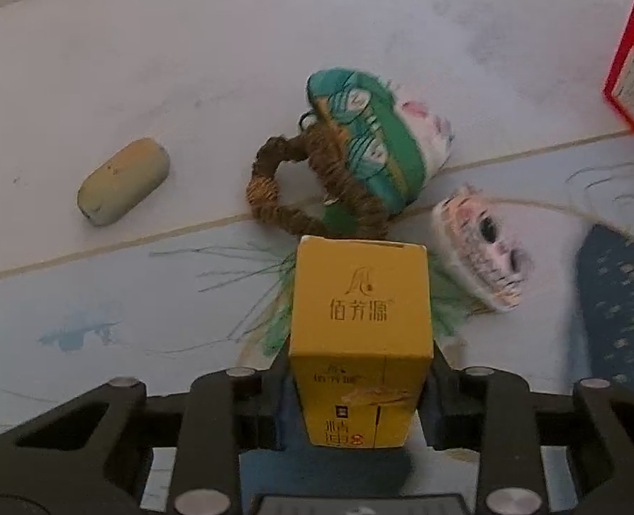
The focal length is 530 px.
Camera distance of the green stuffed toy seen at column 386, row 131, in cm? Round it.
22 cm
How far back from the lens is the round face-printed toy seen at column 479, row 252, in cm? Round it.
20 cm
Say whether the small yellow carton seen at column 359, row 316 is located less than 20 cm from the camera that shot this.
yes
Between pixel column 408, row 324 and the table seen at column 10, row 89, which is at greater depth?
the table seen at column 10, row 89
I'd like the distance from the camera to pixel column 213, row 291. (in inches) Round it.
9 in
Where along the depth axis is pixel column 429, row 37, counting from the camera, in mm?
350 mm
